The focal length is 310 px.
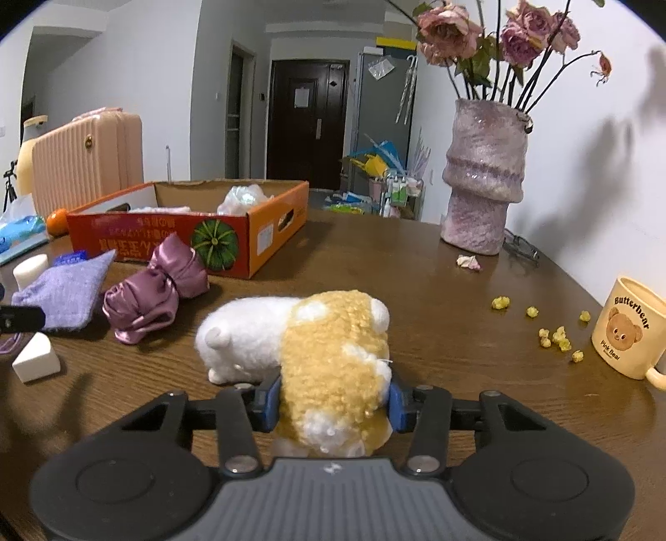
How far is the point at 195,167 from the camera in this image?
8.387ft

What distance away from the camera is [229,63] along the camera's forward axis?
8.406 feet

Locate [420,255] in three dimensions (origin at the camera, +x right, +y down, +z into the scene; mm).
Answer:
(120, -62, 417)

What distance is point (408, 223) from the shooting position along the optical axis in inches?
21.87

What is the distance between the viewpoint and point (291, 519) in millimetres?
41

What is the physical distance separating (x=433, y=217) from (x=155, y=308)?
1612mm

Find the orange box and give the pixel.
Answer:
[175,233]

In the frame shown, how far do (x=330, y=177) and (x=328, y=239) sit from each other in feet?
14.681

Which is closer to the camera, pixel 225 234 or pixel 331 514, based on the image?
pixel 331 514

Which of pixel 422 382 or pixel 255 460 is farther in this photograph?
pixel 422 382

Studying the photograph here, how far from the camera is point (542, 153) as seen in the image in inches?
19.94

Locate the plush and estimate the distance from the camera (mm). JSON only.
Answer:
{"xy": [300, 346], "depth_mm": 134}

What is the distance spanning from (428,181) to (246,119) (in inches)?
114.53

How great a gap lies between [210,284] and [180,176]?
280.1 centimetres

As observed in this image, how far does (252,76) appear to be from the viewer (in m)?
3.217

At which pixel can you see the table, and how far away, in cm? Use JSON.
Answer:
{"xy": [437, 300], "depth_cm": 30.8}

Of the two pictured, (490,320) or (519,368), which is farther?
(490,320)

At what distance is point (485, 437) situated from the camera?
2.73 inches

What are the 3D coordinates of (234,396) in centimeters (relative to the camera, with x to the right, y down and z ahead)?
(-3.1, 2.9, 8.8)

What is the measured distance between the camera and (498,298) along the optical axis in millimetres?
324
